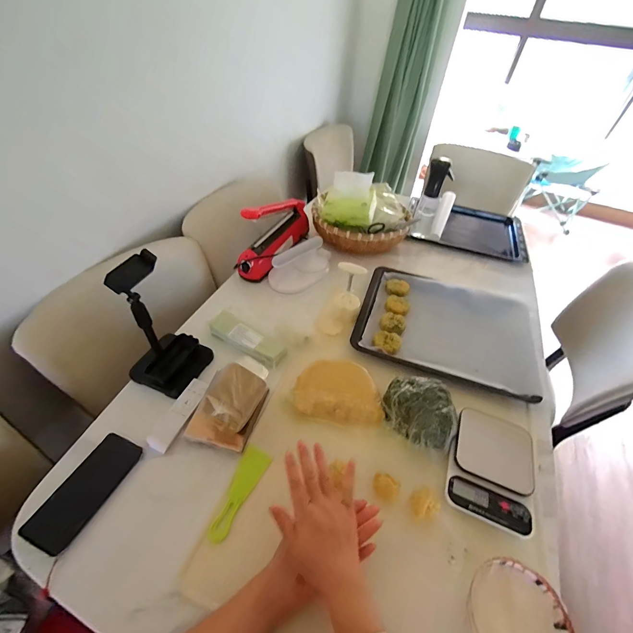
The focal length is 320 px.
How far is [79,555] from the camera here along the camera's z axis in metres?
0.441

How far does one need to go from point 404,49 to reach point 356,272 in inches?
54.67

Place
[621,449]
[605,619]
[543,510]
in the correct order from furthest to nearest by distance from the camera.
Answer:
[621,449], [605,619], [543,510]

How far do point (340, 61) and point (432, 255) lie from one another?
1.337 metres

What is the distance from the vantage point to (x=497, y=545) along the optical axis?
481mm

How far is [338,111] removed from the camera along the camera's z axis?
1.782 meters

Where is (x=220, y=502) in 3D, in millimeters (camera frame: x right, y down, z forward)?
(-147, 286, 491)

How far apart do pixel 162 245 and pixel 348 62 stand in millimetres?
1571

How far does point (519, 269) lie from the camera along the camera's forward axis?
96.1 cm

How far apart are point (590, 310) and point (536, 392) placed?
0.537 meters

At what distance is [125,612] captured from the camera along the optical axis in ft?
1.336

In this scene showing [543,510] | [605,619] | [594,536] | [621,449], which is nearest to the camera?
[543,510]

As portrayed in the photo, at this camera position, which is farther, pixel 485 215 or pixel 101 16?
pixel 485 215

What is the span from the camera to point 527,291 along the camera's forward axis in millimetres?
902

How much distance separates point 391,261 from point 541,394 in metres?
0.557

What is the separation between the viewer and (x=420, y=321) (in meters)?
0.809

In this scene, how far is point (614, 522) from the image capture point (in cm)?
113.4

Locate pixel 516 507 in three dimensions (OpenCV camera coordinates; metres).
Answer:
(0.309, 0.296, 0.495)

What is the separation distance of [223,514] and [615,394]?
864 mm

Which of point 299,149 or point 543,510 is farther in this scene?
point 299,149

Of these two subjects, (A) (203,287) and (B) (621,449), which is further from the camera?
(B) (621,449)

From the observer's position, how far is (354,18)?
1.551m

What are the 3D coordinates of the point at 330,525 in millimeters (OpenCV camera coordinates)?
(18, 267, 409)
